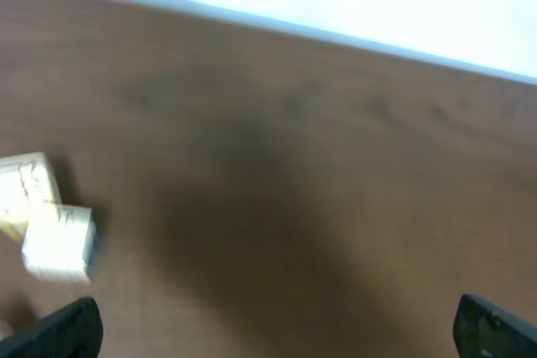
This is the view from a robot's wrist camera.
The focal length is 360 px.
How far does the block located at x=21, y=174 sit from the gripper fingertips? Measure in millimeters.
189
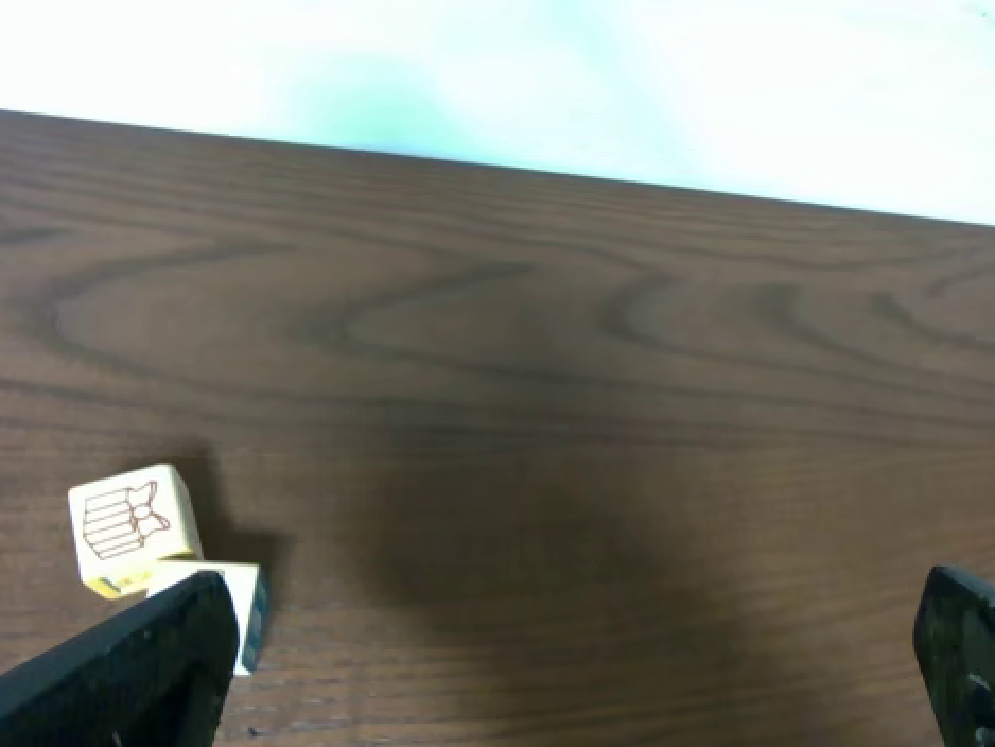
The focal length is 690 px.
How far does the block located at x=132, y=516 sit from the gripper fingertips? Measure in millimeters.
181
